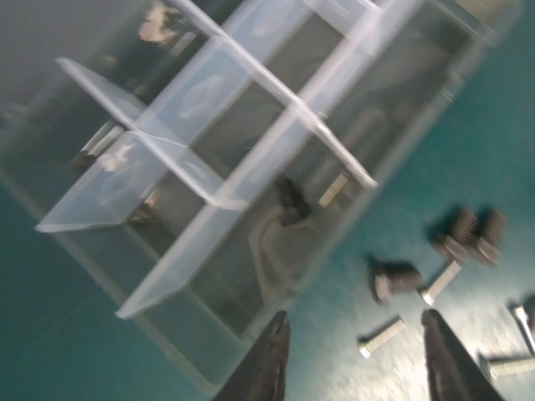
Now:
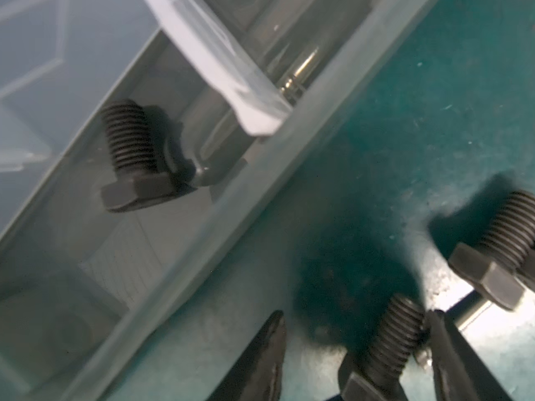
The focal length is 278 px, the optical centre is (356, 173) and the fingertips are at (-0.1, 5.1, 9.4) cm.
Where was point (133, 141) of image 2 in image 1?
[291, 195]
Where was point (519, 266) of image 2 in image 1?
[463, 242]
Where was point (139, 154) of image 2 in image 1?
[296, 200]
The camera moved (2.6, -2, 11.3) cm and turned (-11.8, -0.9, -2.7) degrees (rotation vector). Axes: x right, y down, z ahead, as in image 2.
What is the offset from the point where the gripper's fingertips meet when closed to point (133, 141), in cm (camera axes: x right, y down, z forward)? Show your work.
Same point in image 1: (291, 195)
Lens distortion: small
Corrected for the turn = (291, 195) rotated by (11.8, 0.9, 2.7) degrees = (296, 135)
Shift in x = 296 - 133 = 163 px
Pixels from centre = 296 - 356 = -60 px
Depth = (focal length * move right - pixels from centre * move ahead) / shift = (278 * 2.6 - (-60) * 11.3) / 163 = (722.8 - (-678)) / 163 = 1400.8 / 163 = 8.6 cm
Right of the camera = (x - centre x) * depth / focal length = (133 - 356) * 8.6 / 278 = -6.9 cm
Down from the camera = (y - centre y) * depth / focal length = (141 - 173) * 8.6 / 278 = -1.0 cm
From the fingertips = (right, down, depth) - fingertips = (-6.9, -1.0, 8.6) - (-0.1, 5.1, 9.4) = (-6.8, -6.1, -0.8) cm
Is that point where the fingertips would close? no
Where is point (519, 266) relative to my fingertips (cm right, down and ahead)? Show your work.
Same point in image 1: (463, 242)
Lens distortion: small
Corrected for the turn = (463, 242) rotated by (11.8, 0.9, 2.7) degrees = (463, 189)
Shift in y = 189 - 266 = -77 px
Pixels from centre = 189 - 173 = 16 px
Depth = (focal length * move down - pixels from centre * move ahead) / shift = (278 * (-2) - 16 * 11.3) / (-77) = (-556 - 180.8) / (-77) = -736.8 / (-77) = 9.6 cm
Right of the camera: about 5.6 cm
Down from the camera: about 3.0 cm
From the fingertips = (right, down, depth) - fingertips = (5.6, 3.0, 9.6) - (-0.1, 5.1, 9.4) = (5.7, -2.1, 0.2) cm
Is that point where the fingertips would close? no
